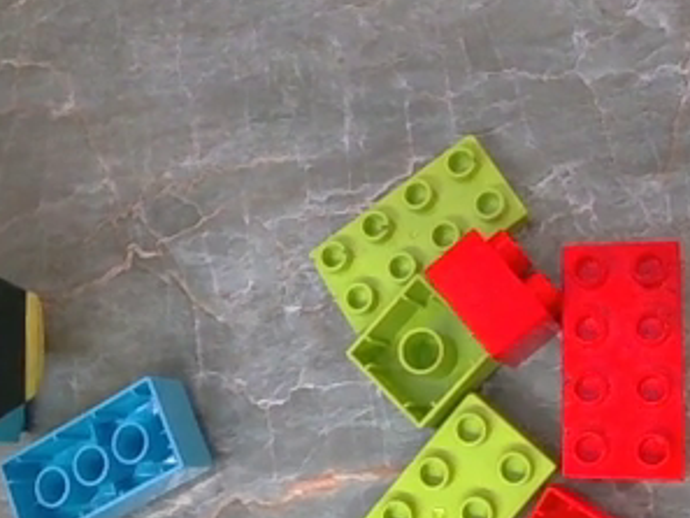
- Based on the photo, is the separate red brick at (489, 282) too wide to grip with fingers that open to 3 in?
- no
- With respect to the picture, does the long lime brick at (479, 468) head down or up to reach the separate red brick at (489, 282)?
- up
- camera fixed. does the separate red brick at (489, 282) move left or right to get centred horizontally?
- left
